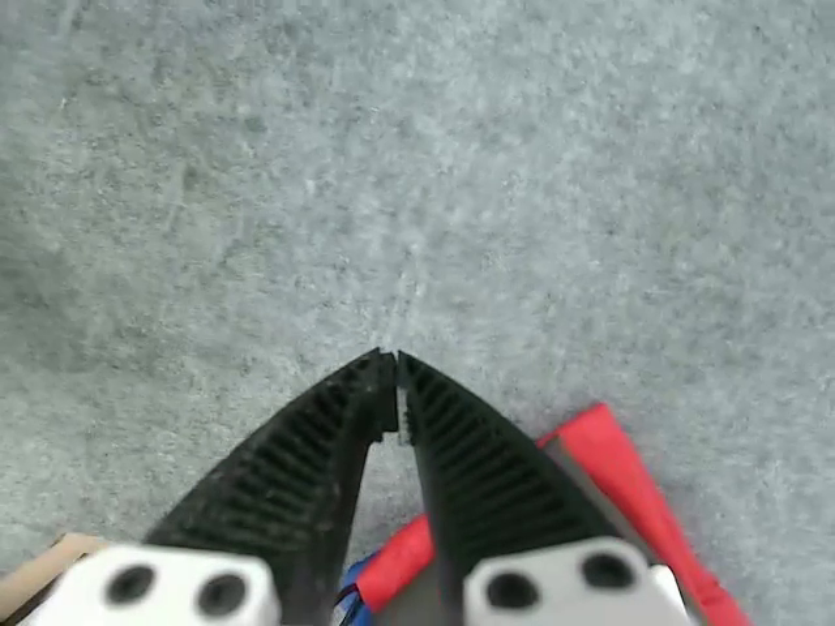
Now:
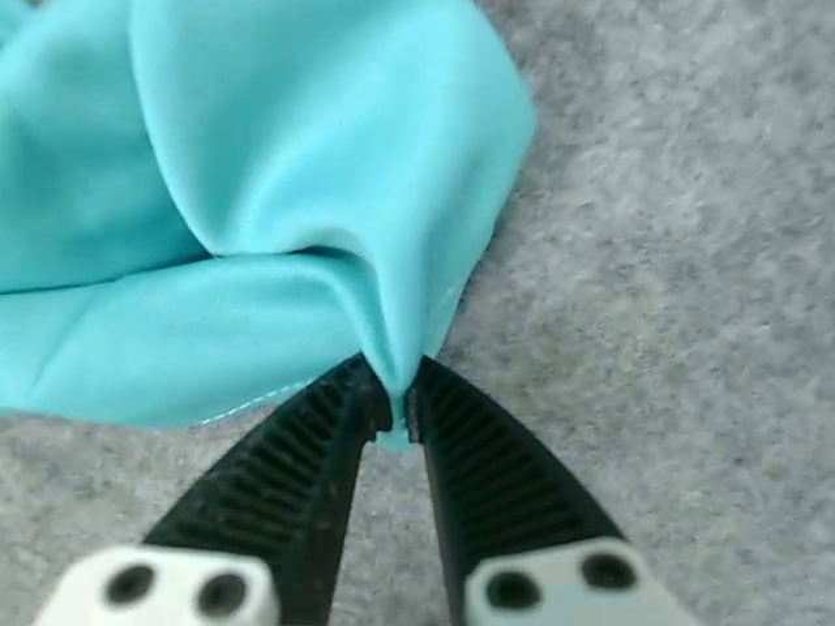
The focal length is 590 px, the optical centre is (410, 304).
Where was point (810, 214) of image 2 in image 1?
[579, 77]
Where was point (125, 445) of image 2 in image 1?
[261, 329]
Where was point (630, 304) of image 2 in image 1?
[506, 156]
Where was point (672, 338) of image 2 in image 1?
[537, 169]
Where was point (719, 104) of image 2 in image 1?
[504, 38]
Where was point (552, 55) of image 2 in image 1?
[414, 42]
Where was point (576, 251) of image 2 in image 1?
[465, 136]
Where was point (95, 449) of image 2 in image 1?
[245, 337]
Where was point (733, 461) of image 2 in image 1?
[607, 233]
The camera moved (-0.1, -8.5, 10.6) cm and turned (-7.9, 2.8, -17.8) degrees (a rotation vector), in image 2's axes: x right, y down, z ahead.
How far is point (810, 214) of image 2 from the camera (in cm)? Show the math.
In image 1: (579, 77)
Lens distortion: small
Corrected for the turn = (579, 77) rotated by (7.9, -2.8, 17.8) degrees = (634, 46)
Disparity in x = 634 - 810 = -176 px
Pixels from centre = 634 - 410 = 224 px
Depth = (focal length * move right - pixels from centre * move ahead) / disparity = (590 * (-0.1) - 224 * 10.6) / (-176) = (-59 - 2374.4) / (-176) = -2433.4 / (-176) = 13.8 cm
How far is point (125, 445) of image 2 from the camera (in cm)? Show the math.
In image 1: (261, 329)
Lens distortion: small
Corrected for the turn = (261, 329) rotated by (7.9, -2.8, 17.8) degrees = (241, 196)
Disparity in y = 196 - 445 = -249 px
Pixels from centre = 196 - 304 = -108 px
Depth = (focal length * move down - pixels from centre * move ahead) / disparity = (590 * (-8.5) - (-108) * 10.6) / (-249) = (-5015 - (-1144.8)) / (-249) = -3870.2 / (-249) = 15.5 cm
